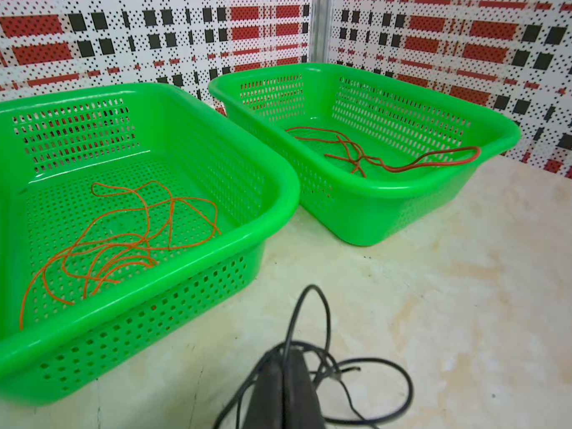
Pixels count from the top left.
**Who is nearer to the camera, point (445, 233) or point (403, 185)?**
point (403, 185)

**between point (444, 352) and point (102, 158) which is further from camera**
point (102, 158)

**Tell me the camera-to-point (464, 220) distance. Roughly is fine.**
35 centimetres

